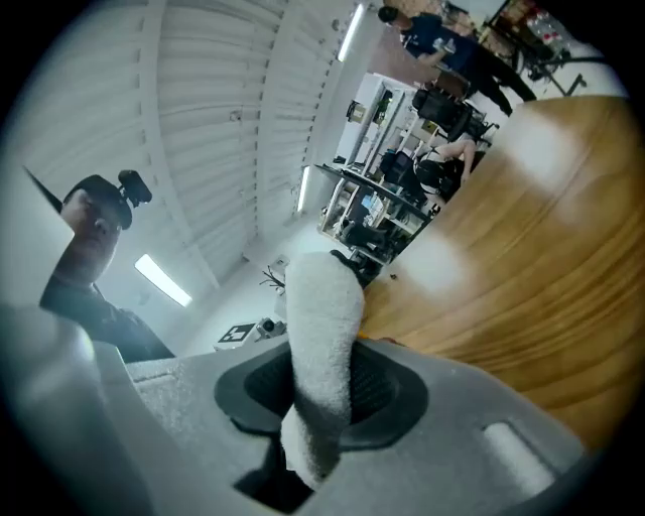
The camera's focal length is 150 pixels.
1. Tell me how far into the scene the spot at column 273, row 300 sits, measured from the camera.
2.87 m
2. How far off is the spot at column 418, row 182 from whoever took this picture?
1.84 m
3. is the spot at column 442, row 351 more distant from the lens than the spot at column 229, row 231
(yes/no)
no
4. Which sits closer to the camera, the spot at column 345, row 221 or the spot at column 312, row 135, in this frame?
the spot at column 345, row 221
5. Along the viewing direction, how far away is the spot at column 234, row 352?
0.07 m
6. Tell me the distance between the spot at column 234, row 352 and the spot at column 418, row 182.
2.52 m
